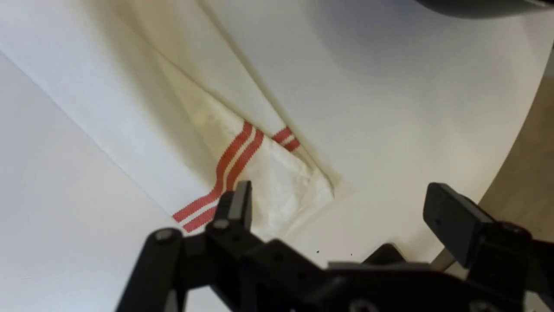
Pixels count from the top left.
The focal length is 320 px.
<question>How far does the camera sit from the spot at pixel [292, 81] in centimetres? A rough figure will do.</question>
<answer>~30 centimeters.</answer>
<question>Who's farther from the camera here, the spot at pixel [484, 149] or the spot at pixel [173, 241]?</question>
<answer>The spot at pixel [484, 149].</answer>
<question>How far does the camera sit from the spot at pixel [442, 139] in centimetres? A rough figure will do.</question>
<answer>~37 centimeters.</answer>
